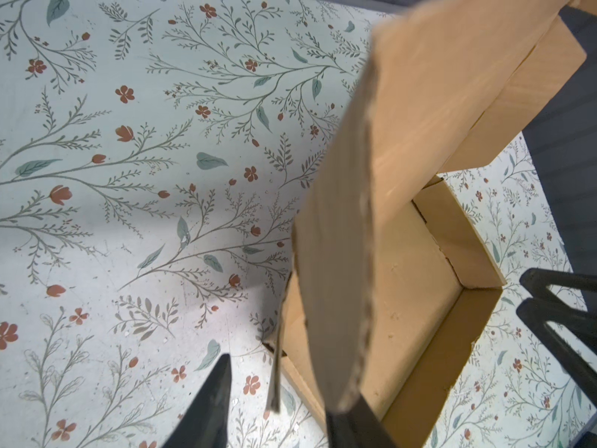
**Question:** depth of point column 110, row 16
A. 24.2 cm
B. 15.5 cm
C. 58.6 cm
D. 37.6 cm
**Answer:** A

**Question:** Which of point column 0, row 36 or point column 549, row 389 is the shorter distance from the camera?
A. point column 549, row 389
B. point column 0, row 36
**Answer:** B

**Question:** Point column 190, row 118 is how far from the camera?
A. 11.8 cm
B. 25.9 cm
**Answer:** B

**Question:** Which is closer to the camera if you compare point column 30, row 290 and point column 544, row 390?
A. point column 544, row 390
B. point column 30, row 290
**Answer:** B

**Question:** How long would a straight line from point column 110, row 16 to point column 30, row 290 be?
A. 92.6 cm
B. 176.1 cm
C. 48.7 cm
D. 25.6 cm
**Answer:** D

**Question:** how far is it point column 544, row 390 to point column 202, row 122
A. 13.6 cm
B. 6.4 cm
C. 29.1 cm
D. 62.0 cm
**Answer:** D

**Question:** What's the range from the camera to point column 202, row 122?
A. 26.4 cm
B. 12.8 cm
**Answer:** A

